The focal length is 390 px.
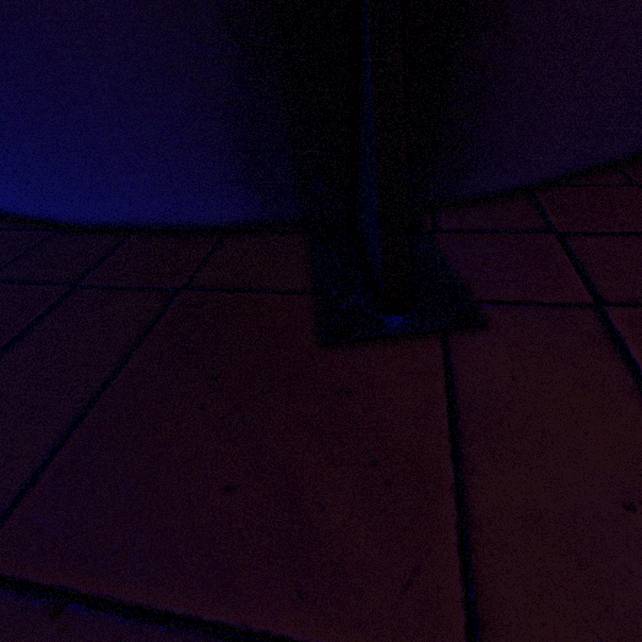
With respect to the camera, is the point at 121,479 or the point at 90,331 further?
the point at 90,331

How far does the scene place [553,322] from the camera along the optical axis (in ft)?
3.61

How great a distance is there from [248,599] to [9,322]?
1236mm

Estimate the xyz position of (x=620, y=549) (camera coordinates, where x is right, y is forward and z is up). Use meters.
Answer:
(0.50, 0.67, -0.38)

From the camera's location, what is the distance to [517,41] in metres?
1.16

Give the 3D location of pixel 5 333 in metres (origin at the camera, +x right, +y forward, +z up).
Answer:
(-1.04, 1.28, -0.04)

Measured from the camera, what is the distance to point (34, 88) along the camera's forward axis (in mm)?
1229

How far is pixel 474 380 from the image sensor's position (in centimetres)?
97

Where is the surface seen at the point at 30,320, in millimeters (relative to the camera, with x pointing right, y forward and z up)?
(-990, 1326, 5)

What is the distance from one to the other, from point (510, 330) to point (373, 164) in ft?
1.94

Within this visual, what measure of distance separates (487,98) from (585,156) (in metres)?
0.73

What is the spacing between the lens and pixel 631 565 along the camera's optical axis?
2.16 feet

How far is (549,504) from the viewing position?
0.74 metres

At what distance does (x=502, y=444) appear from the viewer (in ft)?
2.74

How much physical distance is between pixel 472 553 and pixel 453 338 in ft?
1.77

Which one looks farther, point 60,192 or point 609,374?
point 60,192

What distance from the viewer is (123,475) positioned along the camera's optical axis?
0.85m

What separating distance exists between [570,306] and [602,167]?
1188 millimetres

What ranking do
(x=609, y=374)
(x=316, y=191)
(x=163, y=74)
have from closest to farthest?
(x=609, y=374)
(x=163, y=74)
(x=316, y=191)

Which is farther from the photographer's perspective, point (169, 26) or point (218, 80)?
point (218, 80)

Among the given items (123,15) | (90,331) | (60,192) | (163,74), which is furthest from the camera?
(60,192)

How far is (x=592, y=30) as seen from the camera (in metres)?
1.17

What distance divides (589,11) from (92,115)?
1583mm
